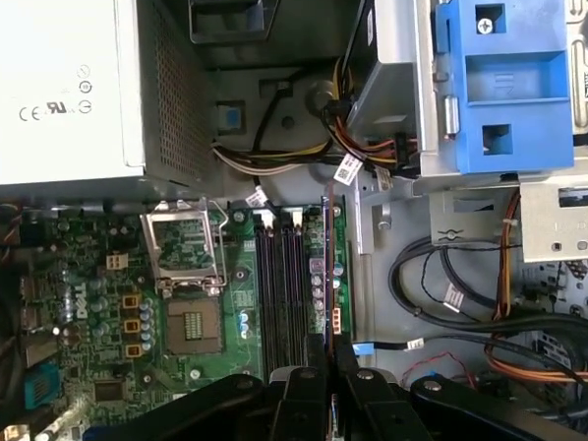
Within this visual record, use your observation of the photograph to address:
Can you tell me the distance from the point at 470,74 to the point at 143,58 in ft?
0.41

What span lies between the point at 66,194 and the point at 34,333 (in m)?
0.15

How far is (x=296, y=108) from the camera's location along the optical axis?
302 mm

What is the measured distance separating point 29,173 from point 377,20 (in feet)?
0.48

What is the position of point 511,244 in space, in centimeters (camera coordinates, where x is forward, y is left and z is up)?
(23.9, -13.7, -1.5)

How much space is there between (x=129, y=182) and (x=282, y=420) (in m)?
0.12

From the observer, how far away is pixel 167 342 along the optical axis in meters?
0.29

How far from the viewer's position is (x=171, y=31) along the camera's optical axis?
194mm

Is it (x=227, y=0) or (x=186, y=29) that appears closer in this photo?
(x=227, y=0)

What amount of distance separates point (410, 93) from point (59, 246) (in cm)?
26.8

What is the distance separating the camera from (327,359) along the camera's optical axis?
0.485 feet

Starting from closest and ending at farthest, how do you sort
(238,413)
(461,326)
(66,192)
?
(238,413) → (66,192) → (461,326)

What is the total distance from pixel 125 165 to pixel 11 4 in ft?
0.24

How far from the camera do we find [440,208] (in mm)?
248

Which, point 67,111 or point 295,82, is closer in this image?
point 67,111

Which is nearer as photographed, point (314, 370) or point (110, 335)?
point (314, 370)

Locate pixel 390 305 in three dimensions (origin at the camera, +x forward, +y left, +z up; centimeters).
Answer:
(30.5, -7.7, -6.8)

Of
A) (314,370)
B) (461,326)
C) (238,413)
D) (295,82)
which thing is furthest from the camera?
(295,82)

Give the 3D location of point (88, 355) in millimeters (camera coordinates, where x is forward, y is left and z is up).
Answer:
(294, 156, -103)

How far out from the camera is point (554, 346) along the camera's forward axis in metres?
0.28

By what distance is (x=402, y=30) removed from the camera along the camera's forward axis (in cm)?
14.7

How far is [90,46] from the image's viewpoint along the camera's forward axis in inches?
5.91

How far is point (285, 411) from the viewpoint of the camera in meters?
0.09
